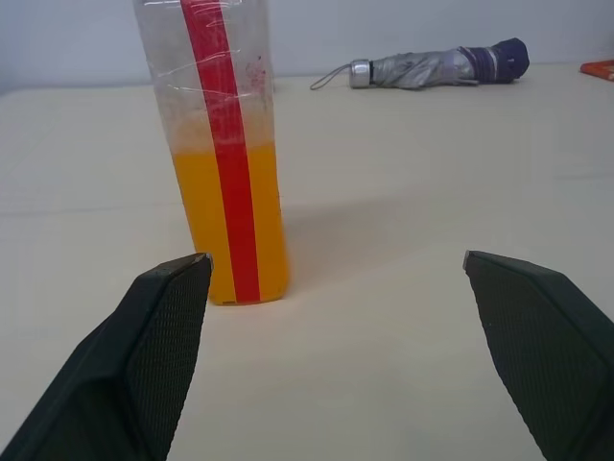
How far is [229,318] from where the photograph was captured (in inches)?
7.25

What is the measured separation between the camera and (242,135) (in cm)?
15.0

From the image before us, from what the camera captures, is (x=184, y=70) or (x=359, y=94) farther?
(x=359, y=94)

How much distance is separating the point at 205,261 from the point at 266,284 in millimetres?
88

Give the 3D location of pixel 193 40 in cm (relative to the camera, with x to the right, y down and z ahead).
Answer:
(-3.9, -6.7, 13.2)

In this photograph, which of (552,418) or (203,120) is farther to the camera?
(203,120)

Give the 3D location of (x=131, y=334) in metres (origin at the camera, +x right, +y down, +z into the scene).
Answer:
(-0.029, 0.017, 0.063)

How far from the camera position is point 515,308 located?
7.9cm

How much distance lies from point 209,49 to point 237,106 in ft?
0.070

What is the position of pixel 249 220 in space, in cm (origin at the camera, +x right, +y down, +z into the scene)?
(-2.5, -0.5, 16.8)

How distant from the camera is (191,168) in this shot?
15.5 centimetres

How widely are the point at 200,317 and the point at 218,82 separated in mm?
89

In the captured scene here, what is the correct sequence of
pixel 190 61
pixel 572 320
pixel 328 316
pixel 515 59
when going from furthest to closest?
pixel 515 59 > pixel 328 316 > pixel 190 61 > pixel 572 320

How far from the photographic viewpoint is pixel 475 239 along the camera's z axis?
0.225 metres

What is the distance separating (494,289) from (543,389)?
2.4 centimetres

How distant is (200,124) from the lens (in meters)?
0.146

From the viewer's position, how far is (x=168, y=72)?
13.8cm

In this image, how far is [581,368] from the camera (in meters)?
0.061

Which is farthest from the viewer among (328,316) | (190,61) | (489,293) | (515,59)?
(515,59)

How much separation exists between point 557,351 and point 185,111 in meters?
0.137

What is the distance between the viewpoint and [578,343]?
2.44 inches

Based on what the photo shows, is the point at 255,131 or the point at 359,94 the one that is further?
the point at 359,94
